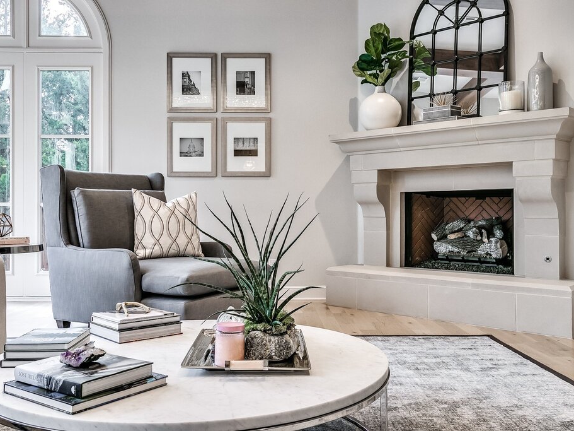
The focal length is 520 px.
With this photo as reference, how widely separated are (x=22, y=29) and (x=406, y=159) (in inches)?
136

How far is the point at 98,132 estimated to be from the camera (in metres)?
4.52

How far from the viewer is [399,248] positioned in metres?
4.33

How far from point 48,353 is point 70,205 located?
1.77 m

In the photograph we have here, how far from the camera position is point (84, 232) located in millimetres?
2917

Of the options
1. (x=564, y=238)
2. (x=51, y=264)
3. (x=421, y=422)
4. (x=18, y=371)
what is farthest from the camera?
(x=564, y=238)

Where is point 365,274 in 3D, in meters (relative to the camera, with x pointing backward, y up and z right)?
(-4.04, -0.46, 0.60)

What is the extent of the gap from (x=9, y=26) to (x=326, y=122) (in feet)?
9.51

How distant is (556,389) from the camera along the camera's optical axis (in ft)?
7.15

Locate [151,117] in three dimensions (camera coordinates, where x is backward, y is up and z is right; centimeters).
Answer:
(-455, 86, -119)

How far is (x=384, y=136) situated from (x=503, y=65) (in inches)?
37.9

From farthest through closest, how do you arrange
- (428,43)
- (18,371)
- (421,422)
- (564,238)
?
(428,43) > (564,238) > (421,422) > (18,371)

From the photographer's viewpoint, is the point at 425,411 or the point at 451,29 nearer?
the point at 425,411

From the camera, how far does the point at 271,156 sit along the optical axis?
4592 mm

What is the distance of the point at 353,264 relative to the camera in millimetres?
4562

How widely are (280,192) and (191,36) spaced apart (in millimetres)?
1574

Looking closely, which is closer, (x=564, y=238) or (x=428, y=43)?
(x=564, y=238)

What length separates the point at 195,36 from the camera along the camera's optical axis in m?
4.56

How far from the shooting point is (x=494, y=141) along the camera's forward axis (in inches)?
140

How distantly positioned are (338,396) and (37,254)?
4040 millimetres

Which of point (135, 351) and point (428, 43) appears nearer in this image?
point (135, 351)

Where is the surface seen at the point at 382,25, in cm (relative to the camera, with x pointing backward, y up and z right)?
(-420, 153, 77)

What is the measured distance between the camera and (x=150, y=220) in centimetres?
312
